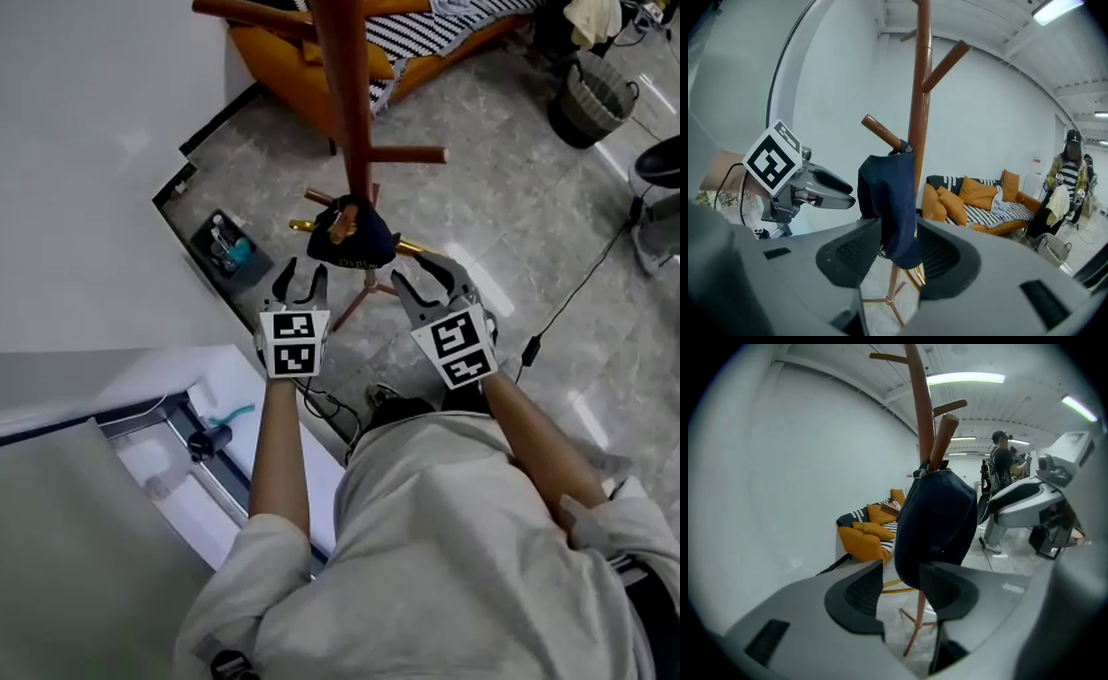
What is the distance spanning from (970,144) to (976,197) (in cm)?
70.9

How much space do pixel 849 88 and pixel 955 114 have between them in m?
1.29

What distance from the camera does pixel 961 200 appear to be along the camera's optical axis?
1139 millimetres

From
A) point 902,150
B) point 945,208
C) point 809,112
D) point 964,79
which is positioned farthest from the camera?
point 964,79

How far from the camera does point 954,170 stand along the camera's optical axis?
1429mm

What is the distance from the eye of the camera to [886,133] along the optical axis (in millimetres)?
145

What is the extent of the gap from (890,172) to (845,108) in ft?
2.83

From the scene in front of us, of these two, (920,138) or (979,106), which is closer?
(920,138)

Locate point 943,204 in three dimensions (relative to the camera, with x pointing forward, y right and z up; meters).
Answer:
(0.919, 0.416, -0.334)

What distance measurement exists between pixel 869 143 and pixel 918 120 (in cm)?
130.4

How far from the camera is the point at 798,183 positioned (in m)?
0.13

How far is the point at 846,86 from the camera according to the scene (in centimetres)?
68.5

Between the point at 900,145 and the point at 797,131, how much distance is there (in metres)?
0.51

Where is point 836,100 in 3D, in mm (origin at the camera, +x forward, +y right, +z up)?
(609, -418, 463)

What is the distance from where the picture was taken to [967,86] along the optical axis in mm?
1150

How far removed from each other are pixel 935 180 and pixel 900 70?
5.150 ft

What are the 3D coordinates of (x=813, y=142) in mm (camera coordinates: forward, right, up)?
(479, -447, 134)

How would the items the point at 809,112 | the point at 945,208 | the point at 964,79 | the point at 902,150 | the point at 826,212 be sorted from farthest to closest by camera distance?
the point at 964,79 > the point at 945,208 > the point at 826,212 > the point at 809,112 > the point at 902,150

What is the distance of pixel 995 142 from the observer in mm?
1287

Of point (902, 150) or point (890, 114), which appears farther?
point (890, 114)

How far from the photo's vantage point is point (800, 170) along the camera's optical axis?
147 mm

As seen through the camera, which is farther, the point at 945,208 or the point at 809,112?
the point at 945,208

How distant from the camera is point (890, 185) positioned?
5.07 inches
